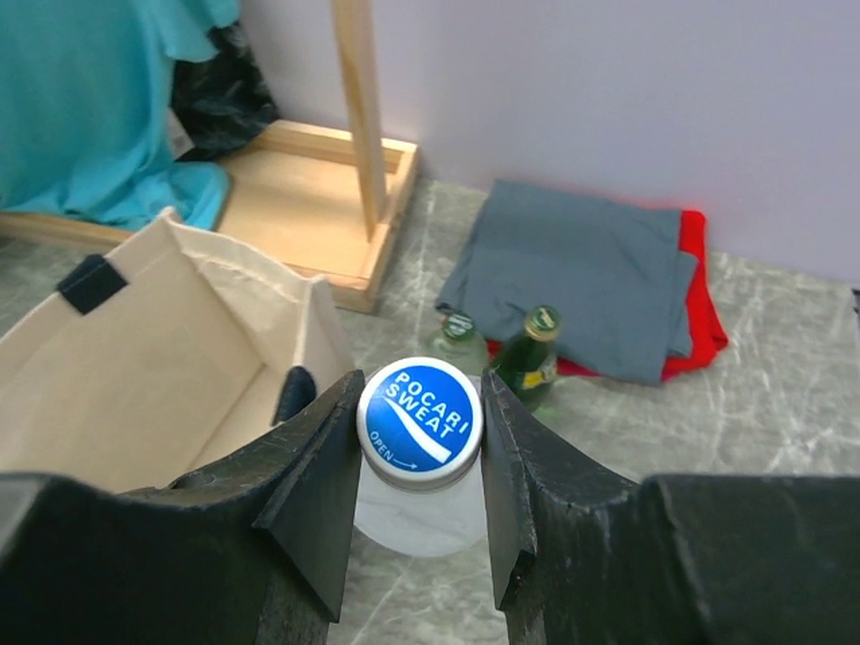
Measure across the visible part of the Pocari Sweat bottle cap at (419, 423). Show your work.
Real size ≈ 3.1 cm
Edge pixels: (419, 358), (419, 489)
Size in the image = 489 - 358 = 131 px
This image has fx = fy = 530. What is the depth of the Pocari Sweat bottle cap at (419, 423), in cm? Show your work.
Depth = focal length * real size / size in the image = 530 * 3.1 / 131 = 12.5 cm
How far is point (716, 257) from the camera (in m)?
0.697
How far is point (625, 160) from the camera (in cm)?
62.9
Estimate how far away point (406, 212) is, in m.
0.715
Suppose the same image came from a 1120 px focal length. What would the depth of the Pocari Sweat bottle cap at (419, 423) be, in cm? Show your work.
Depth = focal length * real size / size in the image = 1120 * 3.1 / 131 = 26.5 cm
